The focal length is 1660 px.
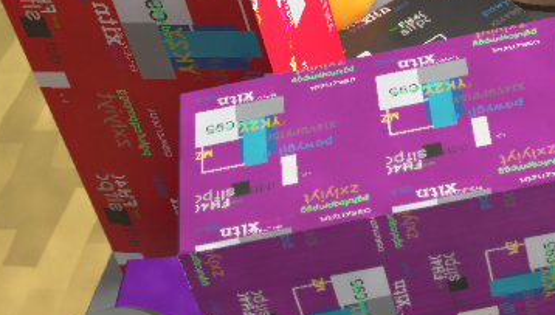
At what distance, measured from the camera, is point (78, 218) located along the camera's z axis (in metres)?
2.097

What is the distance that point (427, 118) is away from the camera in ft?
1.424

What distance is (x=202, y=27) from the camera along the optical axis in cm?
57.4

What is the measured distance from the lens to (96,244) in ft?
6.741

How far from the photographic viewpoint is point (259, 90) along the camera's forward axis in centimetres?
45.8
